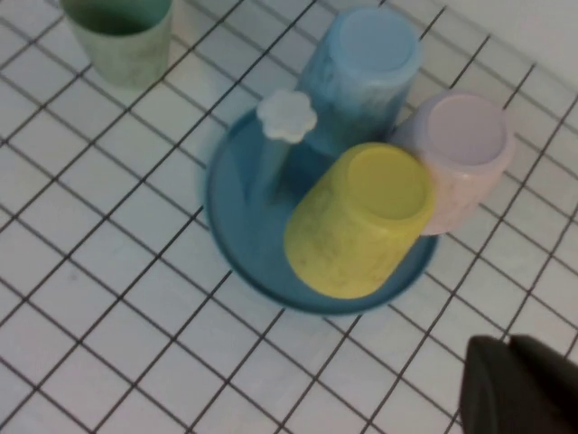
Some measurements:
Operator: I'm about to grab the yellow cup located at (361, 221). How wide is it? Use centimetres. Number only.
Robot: 6.4
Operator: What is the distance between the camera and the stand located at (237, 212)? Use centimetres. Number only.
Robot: 42.3
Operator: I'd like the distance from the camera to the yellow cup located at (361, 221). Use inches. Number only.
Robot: 11.1
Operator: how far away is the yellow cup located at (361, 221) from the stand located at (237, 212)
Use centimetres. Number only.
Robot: 16.2
